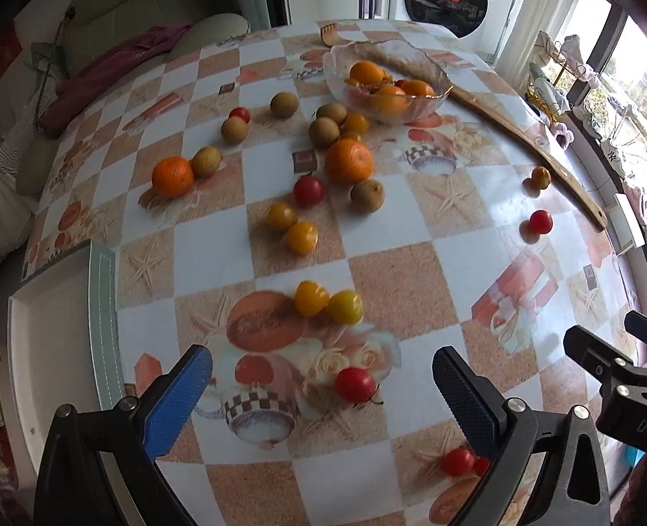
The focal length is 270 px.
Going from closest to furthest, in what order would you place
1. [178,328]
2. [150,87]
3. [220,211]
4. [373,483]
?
1. [373,483]
2. [178,328]
3. [220,211]
4. [150,87]

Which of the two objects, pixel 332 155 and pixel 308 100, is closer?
pixel 332 155

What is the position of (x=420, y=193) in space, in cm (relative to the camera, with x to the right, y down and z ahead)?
(7.9, -5.7, 20.2)

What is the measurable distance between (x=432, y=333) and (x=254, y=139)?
0.739 feet

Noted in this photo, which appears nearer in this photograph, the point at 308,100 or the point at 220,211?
the point at 220,211

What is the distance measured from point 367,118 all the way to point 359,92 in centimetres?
4.1

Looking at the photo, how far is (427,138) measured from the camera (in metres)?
0.225

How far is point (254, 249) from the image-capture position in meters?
0.190

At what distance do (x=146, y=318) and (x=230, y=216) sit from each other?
107 millimetres

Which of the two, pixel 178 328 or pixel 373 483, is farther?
pixel 178 328

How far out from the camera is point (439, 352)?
101mm

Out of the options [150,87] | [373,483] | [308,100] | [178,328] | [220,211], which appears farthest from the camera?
[150,87]

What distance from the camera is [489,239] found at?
0.186m

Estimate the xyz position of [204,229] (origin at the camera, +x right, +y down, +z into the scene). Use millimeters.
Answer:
(-95, -27, 198)

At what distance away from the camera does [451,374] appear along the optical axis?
8.8 centimetres

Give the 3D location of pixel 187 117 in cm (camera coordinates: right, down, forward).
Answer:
(-16.0, -17.4, 25.2)

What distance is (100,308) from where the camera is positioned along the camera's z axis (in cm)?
15.0

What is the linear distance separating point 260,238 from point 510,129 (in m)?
0.294

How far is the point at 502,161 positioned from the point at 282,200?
8.84 inches

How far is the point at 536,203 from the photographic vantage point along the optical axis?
0.650 ft

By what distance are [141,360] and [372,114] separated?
0.285 m

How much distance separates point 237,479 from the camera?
132 mm

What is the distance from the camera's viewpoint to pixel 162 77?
294 mm
